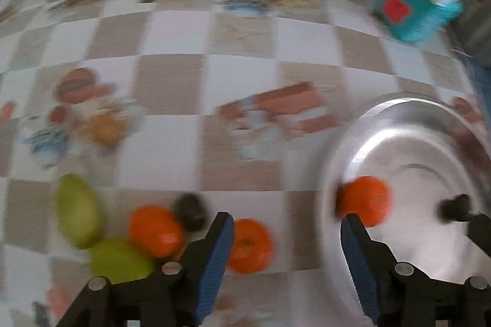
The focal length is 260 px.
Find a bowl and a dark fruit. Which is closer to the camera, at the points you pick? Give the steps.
Bowl: pixel (370, 122), depth ≈ 20.2 cm
Dark fruit: pixel (191, 211), depth ≈ 15.6 cm
Compare the depths: 15.6 < 20.2
Answer: dark fruit
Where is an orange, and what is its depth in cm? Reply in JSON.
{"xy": [366, 201], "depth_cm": 17.4}
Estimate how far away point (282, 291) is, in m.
0.169
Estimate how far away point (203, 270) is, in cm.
7.8
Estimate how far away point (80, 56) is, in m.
0.190
